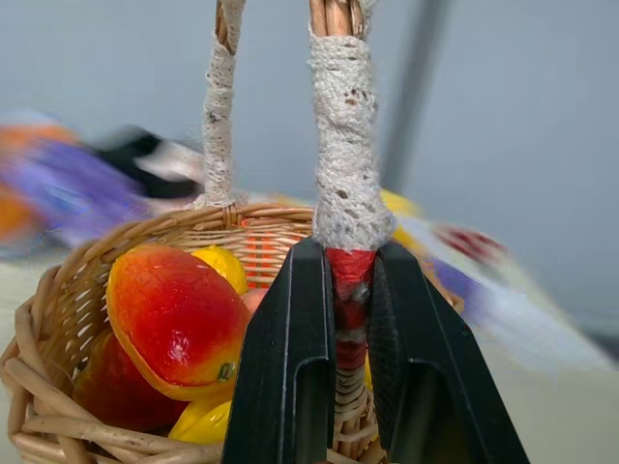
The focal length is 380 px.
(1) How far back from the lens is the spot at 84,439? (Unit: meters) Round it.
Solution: 0.11 meters.
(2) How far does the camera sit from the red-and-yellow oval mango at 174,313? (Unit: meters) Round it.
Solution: 0.14 meters.
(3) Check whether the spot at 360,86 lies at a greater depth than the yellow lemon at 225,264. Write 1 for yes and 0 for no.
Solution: 0
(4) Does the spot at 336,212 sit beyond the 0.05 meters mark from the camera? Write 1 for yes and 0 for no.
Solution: 1
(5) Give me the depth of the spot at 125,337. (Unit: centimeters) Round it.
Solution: 14 centimeters.
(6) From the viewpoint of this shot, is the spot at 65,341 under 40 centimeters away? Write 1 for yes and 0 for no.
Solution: 1
